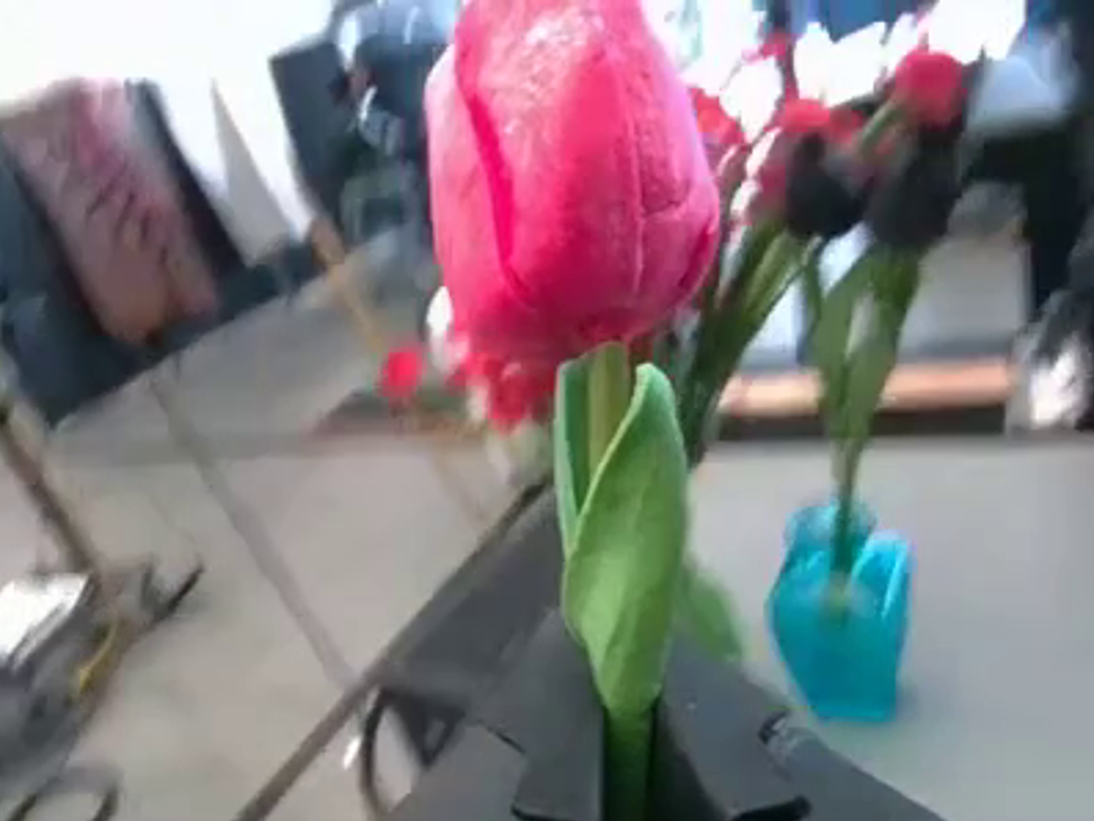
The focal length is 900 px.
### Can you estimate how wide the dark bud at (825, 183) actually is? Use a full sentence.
A gripper closing on the dark bud at (825, 183) needs an opening of about 1.1 in.

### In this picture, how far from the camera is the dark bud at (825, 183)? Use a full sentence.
The camera sees the dark bud at (825, 183) at a depth of 12.7 in.

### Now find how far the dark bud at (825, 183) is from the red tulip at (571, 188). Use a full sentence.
The vector from the red tulip at (571, 188) to the dark bud at (825, 183) has a length of 10.9 in.

